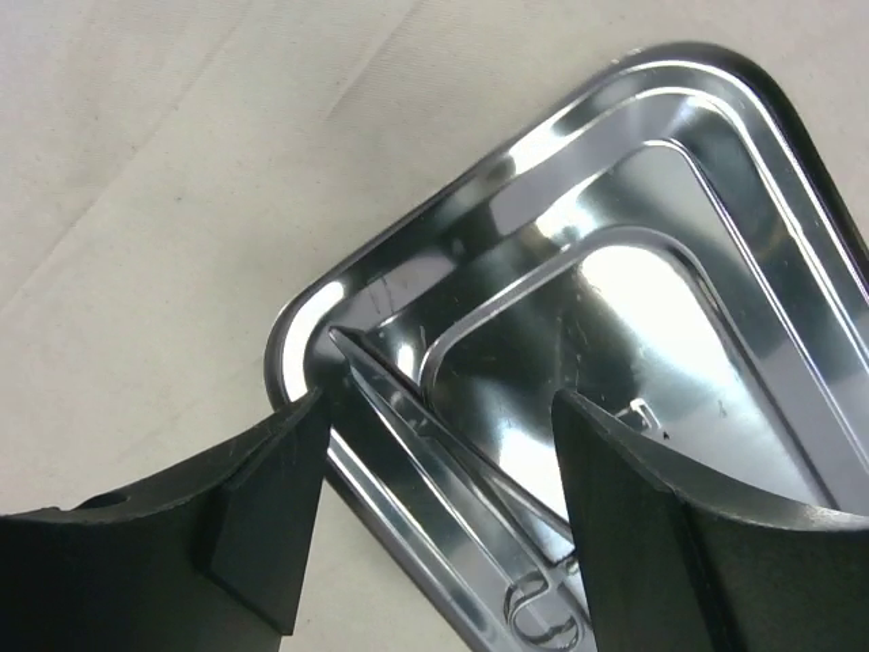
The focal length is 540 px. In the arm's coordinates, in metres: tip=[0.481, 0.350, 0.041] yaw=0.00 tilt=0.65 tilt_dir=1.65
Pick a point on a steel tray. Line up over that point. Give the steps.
Steel tray: pixel (656, 254)
Spot straight below the gripper: (444, 378)
Offset right in the picture ≈ 0.060 m
Offset up in the picture ≈ 0.039 m
Picture right, in the arm's axes = (cos(yaw), sin(yaw)) = (cos(0.00), sin(0.00)) = (1.000, 0.000)
Picture up, in the arm's axes = (-sin(yaw), cos(yaw)) = (0.000, 1.000)
Move = offset right · picture right + offset up · picture up = 0.060 · (1.000, 0.000) + 0.039 · (0.000, 1.000) = (0.060, 0.039) m
Goal = tip + move = (0.481, 0.350) + (0.060, 0.039) = (0.541, 0.389) m
Length of the move = √(0.060² + 0.039²) = 0.072 m
Lined up to begin with (within 0.02 m)? 0.072 ≥ 0.02, so no
